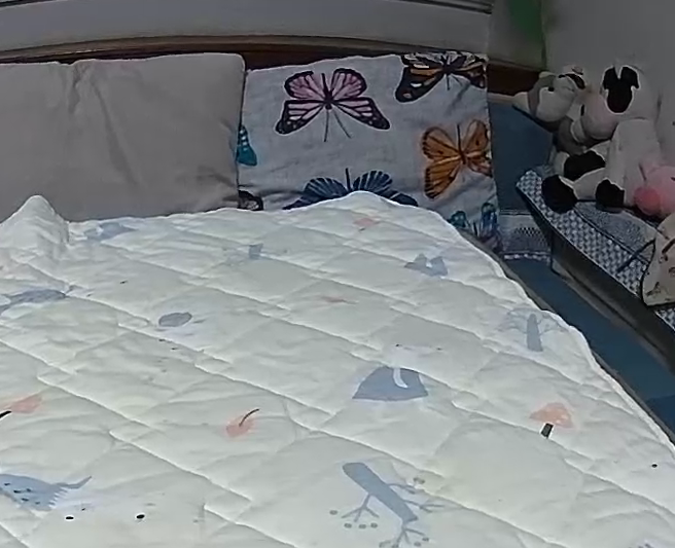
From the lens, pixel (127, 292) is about 45.6 centimetres away.
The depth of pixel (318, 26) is 196.3 centimetres.
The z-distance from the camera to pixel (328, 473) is 29.5 centimetres.
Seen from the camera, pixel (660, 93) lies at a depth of 133.8 centimetres.
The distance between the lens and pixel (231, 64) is 118.6 centimetres.
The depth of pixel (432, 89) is 129.0 centimetres.
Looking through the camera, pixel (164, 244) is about 54.4 centimetres away.
